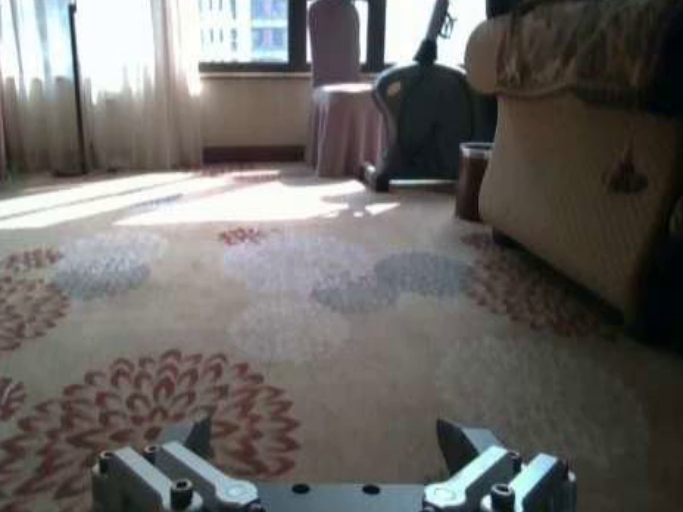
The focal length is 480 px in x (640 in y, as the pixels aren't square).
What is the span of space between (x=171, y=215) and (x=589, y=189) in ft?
5.67

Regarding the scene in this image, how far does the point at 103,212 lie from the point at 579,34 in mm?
2026

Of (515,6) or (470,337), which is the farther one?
(515,6)

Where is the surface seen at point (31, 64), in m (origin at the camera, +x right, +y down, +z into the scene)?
(-2.021, -0.940, 2.946)

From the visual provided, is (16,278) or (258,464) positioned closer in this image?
(258,464)

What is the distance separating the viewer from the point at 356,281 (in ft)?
5.34

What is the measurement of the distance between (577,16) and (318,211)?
1.28 m

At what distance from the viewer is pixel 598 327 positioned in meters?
1.43

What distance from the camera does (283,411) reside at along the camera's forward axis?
1008 mm

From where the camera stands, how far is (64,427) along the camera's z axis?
35.95 inches

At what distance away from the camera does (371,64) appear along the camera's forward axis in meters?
3.74

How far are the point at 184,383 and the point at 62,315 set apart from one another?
521 mm

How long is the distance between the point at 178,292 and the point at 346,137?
72.22 inches

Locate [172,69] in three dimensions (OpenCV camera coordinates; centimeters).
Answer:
(-115.4, -95.2, 317.4)

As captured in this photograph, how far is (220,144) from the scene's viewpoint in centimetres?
343.5

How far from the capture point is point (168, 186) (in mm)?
2774

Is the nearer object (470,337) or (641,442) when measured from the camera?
(641,442)

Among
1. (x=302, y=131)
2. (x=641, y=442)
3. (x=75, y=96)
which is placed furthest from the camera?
(x=302, y=131)

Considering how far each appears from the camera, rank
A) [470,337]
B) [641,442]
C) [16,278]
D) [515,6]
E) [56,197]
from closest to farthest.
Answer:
1. [641,442]
2. [470,337]
3. [16,278]
4. [515,6]
5. [56,197]

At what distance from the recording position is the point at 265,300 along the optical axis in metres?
1.47

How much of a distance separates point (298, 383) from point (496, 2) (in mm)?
1423

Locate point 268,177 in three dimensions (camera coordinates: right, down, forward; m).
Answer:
(-0.474, -0.377, 3.022)

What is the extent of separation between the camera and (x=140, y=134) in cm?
316.1
